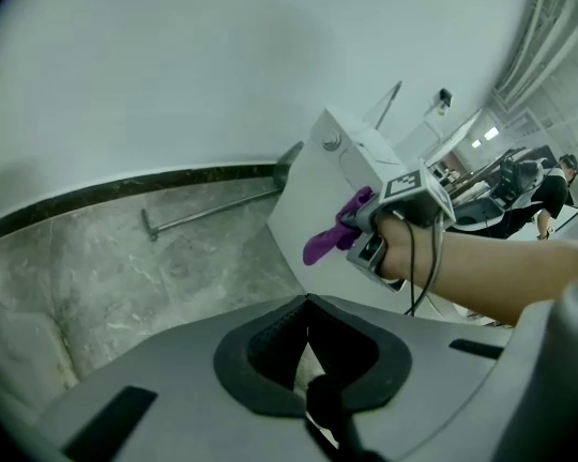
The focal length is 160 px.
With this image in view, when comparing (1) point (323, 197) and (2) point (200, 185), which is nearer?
(1) point (323, 197)

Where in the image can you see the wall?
(168, 71)

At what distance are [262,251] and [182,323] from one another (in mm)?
386

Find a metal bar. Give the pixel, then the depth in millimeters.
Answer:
(212, 209), 640 millimeters

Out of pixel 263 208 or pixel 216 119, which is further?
pixel 263 208

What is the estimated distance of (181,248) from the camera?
52.4 centimetres

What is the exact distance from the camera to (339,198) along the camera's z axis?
39.8 cm

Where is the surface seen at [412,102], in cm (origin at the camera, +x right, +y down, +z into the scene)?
(92.2, -96.2, 79.6)

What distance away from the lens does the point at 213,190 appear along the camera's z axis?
0.699 metres

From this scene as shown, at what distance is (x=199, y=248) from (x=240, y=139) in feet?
1.462

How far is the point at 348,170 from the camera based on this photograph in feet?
1.150

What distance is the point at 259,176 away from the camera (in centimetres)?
87.0

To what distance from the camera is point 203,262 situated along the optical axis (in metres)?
0.542

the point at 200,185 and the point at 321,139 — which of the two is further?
the point at 200,185

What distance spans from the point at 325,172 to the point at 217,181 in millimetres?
552

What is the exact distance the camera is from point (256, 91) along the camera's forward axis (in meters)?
0.414

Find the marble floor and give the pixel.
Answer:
(115, 272)

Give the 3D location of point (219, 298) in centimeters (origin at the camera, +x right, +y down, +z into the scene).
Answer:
(-23.2, 23.0, 51.4)

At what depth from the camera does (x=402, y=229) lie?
16.7cm
